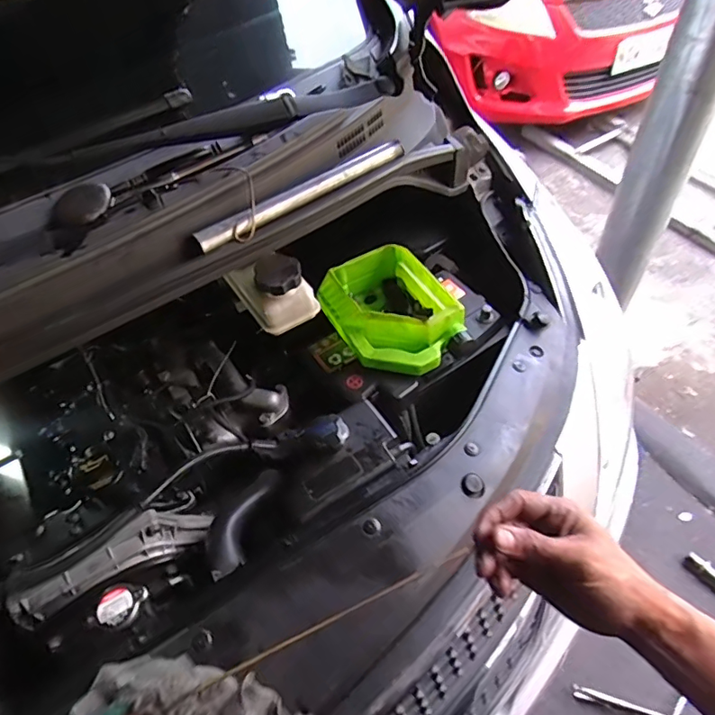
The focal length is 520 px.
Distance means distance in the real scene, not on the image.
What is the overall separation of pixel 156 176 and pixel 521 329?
53.5 cm

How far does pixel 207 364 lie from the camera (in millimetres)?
876

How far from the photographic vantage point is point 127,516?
0.644m

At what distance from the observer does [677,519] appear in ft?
5.186

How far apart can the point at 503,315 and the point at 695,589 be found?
1.176 m

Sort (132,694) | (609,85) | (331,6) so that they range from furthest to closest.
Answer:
1. (609,85)
2. (331,6)
3. (132,694)

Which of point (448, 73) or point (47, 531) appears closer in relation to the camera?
point (47, 531)

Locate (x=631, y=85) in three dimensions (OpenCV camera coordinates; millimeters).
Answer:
(1223, -1211, 2323)

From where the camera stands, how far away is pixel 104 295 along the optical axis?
1.960 feet

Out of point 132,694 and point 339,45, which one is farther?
point 339,45

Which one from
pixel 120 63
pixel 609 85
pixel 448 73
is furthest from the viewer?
pixel 609 85

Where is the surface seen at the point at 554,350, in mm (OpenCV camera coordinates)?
(279, -10, 738)

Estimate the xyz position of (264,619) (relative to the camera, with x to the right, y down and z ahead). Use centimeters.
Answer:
(-9.3, 26.2, 52.2)

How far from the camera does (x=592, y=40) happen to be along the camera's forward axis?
6.523 feet

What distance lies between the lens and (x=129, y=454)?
0.739 meters

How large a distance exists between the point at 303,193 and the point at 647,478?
1499 millimetres

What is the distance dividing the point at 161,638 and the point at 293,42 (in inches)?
60.58

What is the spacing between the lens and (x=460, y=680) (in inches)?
23.88

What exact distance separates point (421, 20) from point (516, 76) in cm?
196.6

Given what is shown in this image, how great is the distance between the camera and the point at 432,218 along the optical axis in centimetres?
90.1

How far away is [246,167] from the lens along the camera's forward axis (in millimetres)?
641

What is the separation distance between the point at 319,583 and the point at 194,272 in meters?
0.387

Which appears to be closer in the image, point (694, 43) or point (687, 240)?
point (694, 43)
